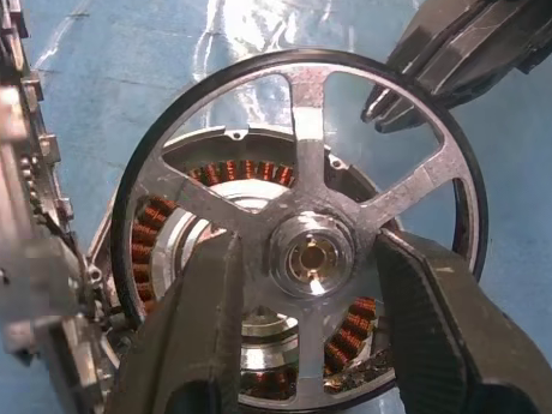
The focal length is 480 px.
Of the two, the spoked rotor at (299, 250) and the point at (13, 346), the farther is the spoked rotor at (299, 250).
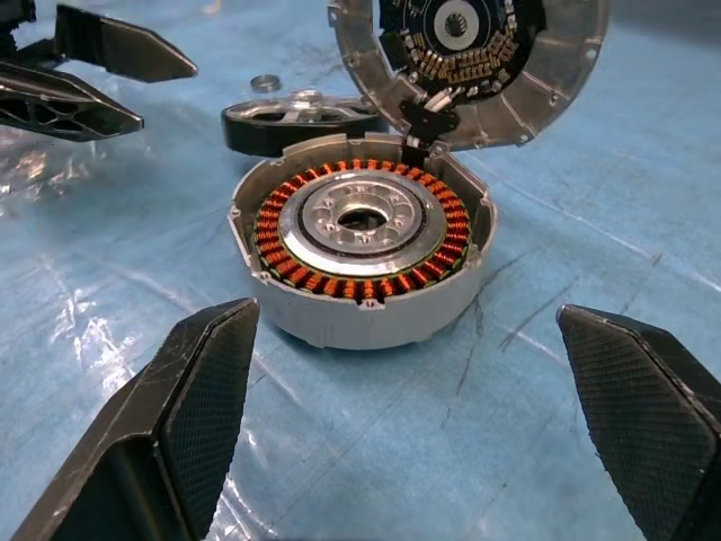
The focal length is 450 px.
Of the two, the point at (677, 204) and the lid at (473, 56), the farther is the point at (677, 204).
